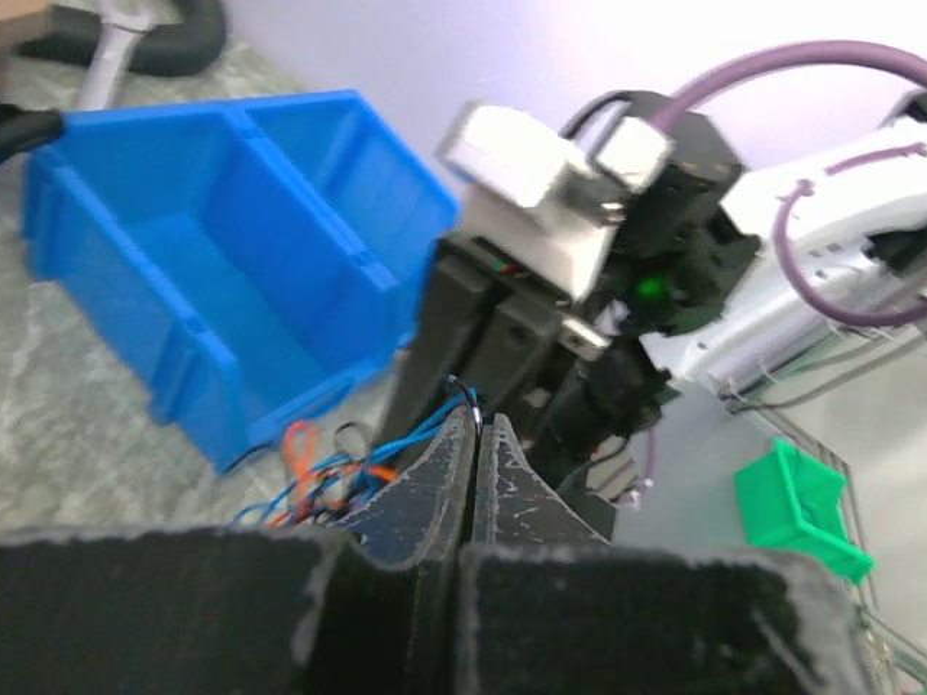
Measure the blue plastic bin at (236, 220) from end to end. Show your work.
Actual span ≈ 24.6 cm
Edge pixels: (137, 109), (363, 380)
Span in pixels = √((363 - 137)² + (380 - 109)²) = 353 px
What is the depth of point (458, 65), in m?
0.735
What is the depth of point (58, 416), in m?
0.397
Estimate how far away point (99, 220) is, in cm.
36.6
